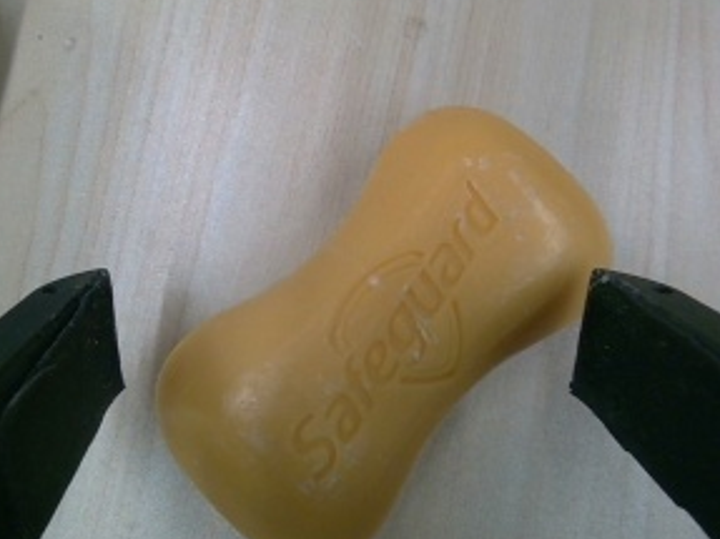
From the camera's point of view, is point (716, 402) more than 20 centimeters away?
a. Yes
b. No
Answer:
b
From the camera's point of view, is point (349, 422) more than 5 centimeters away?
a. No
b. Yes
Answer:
b
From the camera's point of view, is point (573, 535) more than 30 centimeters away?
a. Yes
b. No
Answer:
b
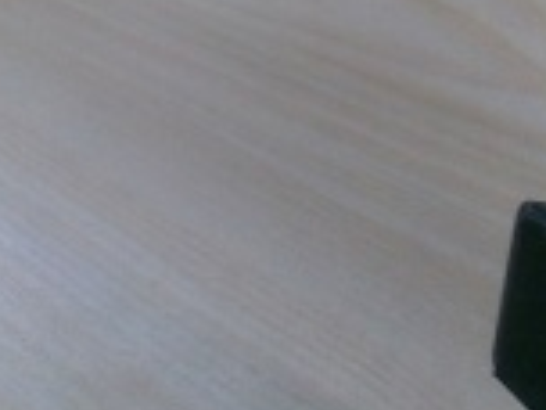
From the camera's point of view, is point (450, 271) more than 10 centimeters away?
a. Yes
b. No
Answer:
a
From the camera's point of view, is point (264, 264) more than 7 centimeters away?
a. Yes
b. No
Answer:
a
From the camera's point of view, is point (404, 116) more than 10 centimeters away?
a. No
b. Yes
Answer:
b
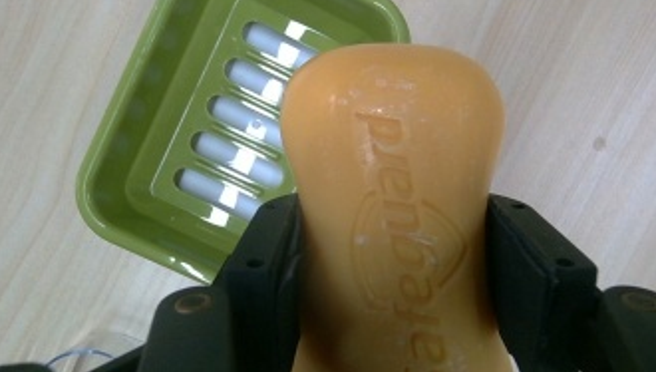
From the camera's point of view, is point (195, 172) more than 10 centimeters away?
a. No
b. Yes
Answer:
b
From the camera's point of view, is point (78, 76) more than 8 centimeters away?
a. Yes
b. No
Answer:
a
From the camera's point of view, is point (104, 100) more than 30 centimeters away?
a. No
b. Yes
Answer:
a
